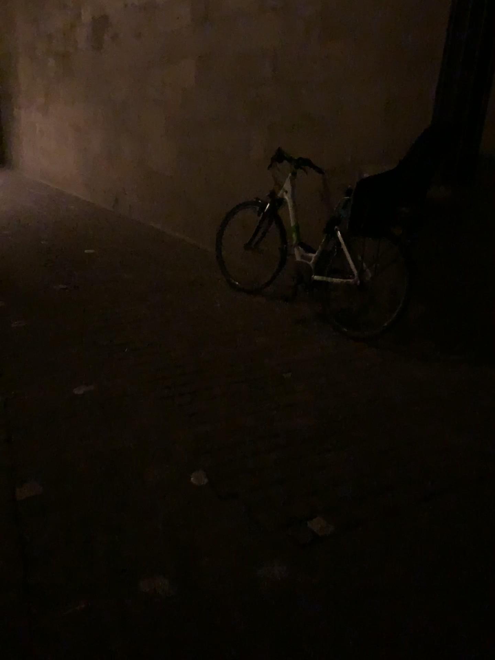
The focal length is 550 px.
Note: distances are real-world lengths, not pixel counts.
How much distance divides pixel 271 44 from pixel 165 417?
3324 millimetres

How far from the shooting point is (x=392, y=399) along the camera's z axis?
2750 millimetres

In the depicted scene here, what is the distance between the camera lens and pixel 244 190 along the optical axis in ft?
16.2

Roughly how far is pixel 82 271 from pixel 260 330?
193 cm

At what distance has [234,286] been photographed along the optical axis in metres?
4.34

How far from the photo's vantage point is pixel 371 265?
374cm

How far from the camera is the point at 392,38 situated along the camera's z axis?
137 inches

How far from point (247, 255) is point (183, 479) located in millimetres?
2585

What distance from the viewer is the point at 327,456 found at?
229cm

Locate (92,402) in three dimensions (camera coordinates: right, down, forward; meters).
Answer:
(-0.75, 0.39, 2.67)

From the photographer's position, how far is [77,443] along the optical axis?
2.34m

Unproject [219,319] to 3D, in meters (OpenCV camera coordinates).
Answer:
(-0.19, -0.02, 3.72)

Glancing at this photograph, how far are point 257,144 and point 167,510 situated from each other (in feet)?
11.7

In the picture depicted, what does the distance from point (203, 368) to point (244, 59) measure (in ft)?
9.96

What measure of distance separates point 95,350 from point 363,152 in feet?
7.40

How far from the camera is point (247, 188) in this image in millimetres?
4914

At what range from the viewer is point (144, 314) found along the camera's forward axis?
12.4ft

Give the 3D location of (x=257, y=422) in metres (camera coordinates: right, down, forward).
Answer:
(0.05, 0.46, 2.53)
